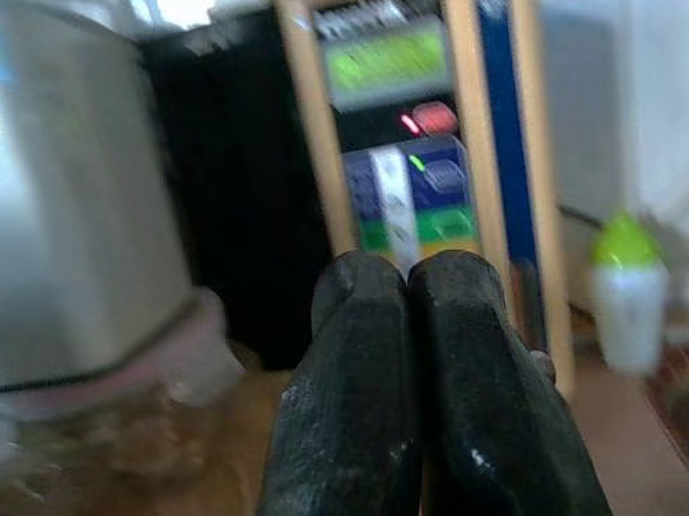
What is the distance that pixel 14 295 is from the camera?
0.702 ft

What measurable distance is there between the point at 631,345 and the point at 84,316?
34.8 cm

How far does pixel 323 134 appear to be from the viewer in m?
0.311

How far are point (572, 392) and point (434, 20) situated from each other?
243 mm

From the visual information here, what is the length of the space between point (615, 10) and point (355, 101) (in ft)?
0.861

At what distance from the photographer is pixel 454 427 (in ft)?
0.196

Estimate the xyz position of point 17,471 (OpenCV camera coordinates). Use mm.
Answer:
(-133, 87, 228)

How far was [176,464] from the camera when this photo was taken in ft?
0.770

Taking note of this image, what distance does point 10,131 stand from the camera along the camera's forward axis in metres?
0.201

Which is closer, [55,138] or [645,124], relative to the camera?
[55,138]

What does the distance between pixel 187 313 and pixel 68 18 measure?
0.466ft

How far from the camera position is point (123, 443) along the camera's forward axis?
0.231m

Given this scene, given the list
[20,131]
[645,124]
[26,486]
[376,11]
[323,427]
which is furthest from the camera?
[645,124]

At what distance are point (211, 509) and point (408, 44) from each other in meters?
0.247

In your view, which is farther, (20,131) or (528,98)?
(528,98)

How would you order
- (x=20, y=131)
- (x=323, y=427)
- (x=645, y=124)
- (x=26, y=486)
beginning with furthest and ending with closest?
(x=645, y=124) → (x=26, y=486) → (x=20, y=131) → (x=323, y=427)

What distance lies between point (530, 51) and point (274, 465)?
287 millimetres

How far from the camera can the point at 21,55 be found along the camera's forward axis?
0.682ft

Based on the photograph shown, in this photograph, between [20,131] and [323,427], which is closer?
[323,427]

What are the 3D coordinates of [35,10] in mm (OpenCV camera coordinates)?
(-121, -97, 218)

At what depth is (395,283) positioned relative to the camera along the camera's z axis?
0.283 ft

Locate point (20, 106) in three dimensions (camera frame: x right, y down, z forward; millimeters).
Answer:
(-118, -55, 204)

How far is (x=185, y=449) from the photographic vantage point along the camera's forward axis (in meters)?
0.237
